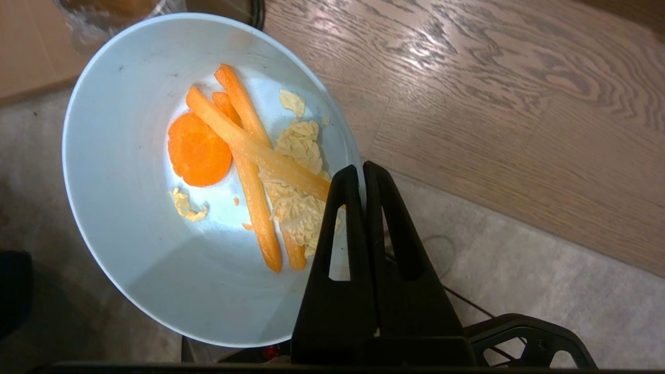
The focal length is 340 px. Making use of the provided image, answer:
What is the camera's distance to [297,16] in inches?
27.48

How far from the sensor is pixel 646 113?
683 millimetres

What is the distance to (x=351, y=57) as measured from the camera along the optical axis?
70.5cm

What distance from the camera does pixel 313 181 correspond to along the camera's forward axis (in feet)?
0.46

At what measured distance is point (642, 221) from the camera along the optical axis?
0.74 meters

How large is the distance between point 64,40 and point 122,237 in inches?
31.93

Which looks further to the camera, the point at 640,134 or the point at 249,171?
the point at 640,134

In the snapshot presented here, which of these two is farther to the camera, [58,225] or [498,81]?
[58,225]

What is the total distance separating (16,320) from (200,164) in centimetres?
118.5

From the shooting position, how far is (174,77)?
0.14m

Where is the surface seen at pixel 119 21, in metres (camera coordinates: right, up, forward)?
(-0.286, 0.225, 0.454)

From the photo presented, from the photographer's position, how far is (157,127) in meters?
0.14

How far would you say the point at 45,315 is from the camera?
0.96 meters

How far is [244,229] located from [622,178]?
87.7cm

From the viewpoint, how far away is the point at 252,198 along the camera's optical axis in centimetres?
14.5

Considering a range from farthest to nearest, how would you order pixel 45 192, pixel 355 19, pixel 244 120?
pixel 45 192
pixel 355 19
pixel 244 120

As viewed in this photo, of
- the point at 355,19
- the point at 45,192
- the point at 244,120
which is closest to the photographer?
the point at 244,120

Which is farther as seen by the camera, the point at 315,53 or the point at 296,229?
the point at 315,53

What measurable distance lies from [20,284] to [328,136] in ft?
3.86

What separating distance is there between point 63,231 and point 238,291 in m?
0.99

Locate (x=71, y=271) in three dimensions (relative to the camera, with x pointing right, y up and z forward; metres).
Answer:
(-0.704, -0.225, 0.915)

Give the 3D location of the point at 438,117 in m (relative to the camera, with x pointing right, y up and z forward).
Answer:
(0.229, 0.154, 0.731)

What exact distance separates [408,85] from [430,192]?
244 millimetres
